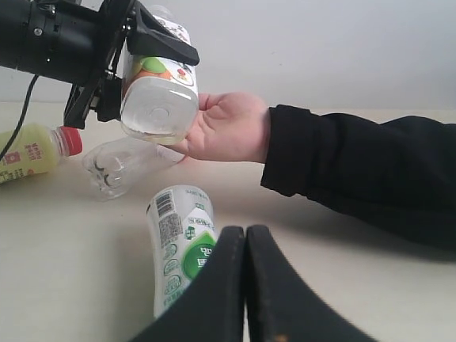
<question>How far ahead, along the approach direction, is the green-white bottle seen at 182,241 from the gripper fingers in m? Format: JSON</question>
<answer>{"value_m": 0.164}</answer>
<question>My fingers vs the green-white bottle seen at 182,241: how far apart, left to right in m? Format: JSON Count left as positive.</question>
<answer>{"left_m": 0.046}</answer>
